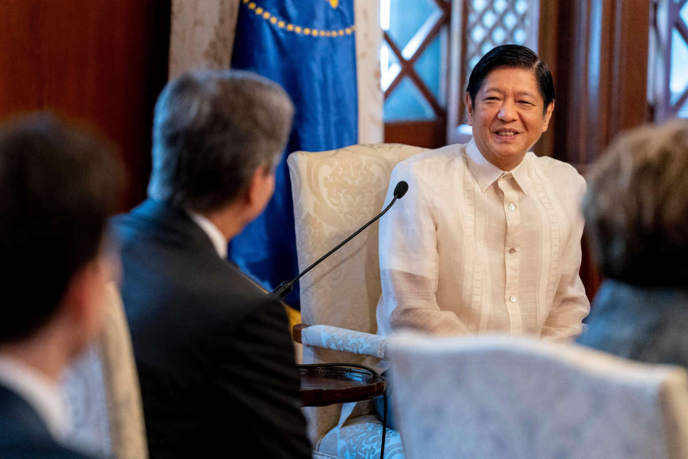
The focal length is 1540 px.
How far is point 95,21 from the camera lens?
488 cm

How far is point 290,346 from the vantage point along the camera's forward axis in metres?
2.03

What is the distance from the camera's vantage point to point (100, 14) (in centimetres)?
490

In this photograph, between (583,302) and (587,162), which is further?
(587,162)

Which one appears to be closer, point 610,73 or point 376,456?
point 376,456

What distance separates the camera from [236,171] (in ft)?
6.87

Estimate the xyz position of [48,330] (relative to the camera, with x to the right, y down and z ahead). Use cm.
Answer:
(-24, 8, 128)

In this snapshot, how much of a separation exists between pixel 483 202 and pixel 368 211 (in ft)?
1.14

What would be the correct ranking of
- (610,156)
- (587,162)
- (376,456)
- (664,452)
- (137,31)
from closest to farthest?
(664,452) → (610,156) → (376,456) → (137,31) → (587,162)

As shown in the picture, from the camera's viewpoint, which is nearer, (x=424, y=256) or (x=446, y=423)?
(x=446, y=423)

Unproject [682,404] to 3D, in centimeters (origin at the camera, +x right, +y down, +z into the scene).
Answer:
(35, 18, 159)

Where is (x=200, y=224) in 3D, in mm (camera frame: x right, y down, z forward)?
(-197, -7, 2119)

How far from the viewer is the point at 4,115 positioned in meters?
4.42

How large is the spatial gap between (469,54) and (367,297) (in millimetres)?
2542

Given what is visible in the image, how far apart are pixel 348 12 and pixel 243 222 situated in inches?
128

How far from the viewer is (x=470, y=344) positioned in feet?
5.85

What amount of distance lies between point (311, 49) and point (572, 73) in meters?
1.89

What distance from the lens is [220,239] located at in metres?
2.15

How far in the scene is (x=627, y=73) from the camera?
21.7 ft

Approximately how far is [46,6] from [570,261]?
1.72 meters

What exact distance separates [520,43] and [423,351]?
200 inches

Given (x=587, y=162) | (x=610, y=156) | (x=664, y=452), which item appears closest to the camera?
(x=664, y=452)

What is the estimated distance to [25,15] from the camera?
14.7 ft
